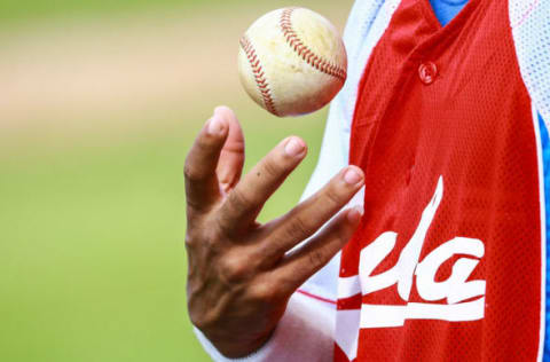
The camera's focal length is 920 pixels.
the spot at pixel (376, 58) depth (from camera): 65.7 cm
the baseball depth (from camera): 62.0 cm
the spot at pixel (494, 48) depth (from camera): 56.1 cm
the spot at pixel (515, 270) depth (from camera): 54.4 cm
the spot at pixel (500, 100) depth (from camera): 55.1 cm
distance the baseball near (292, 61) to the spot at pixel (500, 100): 14.4 cm
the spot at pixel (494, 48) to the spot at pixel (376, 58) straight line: 11.3 cm
